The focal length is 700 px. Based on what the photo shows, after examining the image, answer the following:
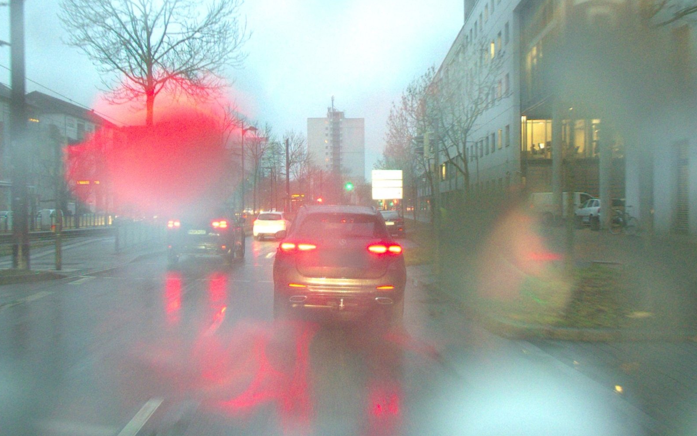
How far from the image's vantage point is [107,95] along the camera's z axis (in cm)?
2429

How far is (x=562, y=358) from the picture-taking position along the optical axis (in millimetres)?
7549

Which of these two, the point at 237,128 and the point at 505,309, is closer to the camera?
the point at 505,309

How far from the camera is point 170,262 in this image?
62.6ft

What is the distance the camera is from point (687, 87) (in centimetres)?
2251

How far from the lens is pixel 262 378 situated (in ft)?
28.6

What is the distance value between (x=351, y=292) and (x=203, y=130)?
3224 cm

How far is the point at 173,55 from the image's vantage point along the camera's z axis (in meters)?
23.3

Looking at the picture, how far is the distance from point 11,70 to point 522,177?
3908 centimetres

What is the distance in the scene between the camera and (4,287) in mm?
13534

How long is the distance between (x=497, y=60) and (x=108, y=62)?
45.3 feet

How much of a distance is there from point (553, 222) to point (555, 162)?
132 inches

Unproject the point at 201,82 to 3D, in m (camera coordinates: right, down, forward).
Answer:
(-5.23, -4.58, 24.92)

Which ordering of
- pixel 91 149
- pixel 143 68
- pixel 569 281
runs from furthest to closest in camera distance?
pixel 91 149
pixel 143 68
pixel 569 281

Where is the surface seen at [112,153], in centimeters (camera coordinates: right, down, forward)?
(-1777, -461, 5270)

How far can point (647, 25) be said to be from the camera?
9374 mm

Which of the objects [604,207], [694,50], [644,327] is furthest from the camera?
[604,207]

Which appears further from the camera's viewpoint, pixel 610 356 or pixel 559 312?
pixel 559 312

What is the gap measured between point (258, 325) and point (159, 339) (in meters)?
1.21

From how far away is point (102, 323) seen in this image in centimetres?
956

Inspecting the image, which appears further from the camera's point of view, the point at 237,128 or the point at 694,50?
the point at 237,128

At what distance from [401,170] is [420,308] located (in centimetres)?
5540

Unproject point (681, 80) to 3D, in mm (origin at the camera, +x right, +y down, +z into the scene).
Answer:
(10854, -4267, 22962)
